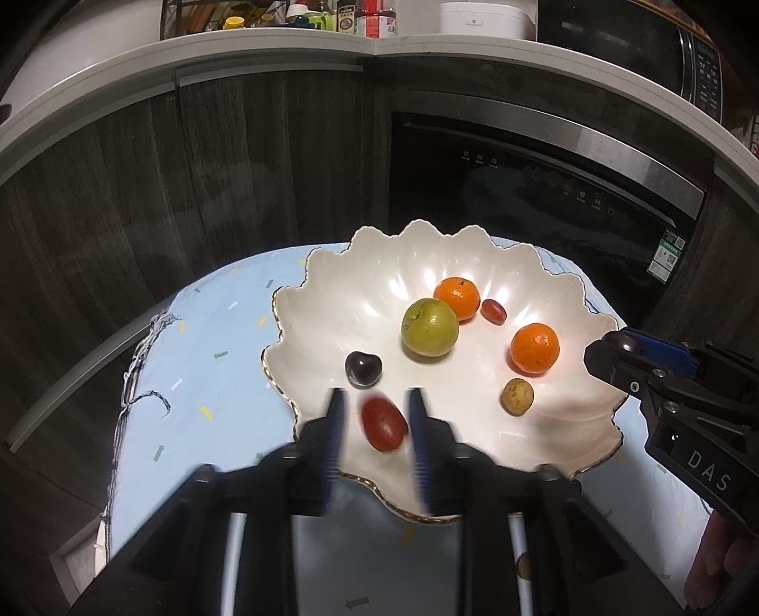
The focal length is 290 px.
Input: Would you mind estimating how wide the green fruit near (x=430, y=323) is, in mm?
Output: 46 millimeters, roughly.
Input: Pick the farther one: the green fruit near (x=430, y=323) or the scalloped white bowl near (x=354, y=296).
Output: The scalloped white bowl, by depth.
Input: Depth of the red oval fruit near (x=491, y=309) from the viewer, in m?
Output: Roughly 0.275 meters from the viewpoint.
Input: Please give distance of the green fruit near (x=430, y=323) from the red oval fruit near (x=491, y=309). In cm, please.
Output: They're about 9.2 centimeters apart.
